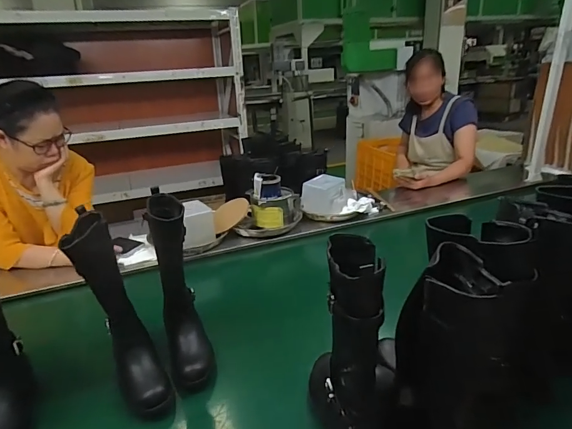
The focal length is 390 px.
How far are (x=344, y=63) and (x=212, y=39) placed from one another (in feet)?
2.99

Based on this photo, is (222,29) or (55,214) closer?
(55,214)

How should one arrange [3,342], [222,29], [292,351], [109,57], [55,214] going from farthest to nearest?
[222,29] > [109,57] > [292,351] > [55,214] > [3,342]

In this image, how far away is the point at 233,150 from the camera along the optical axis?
2.89 metres

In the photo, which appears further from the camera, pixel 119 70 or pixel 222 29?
pixel 222 29

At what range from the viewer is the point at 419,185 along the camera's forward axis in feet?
5.29

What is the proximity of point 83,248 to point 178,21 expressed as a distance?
7.343 ft

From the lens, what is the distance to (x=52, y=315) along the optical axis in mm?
1127

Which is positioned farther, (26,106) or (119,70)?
(119,70)

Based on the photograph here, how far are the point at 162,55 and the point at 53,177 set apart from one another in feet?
5.19

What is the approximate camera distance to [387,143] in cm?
266.2

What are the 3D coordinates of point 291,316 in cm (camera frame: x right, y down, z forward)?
(2.0, 37.1, 141.7)

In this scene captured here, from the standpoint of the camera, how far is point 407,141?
1.97m

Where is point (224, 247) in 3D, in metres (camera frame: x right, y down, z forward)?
(-0.189, 0.101, 1.184)

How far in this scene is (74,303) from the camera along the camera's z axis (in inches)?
46.18

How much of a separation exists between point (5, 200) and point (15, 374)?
697mm

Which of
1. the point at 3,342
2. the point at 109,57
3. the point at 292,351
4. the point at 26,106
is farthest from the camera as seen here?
the point at 109,57

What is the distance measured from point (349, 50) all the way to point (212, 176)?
3.790 ft

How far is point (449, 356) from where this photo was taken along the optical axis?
0.46 metres

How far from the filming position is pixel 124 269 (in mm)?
1086

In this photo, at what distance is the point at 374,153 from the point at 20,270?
1.90m

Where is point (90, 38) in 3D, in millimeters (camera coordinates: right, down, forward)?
(-1092, -988, 2134)

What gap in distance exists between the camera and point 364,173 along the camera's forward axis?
96.08 inches
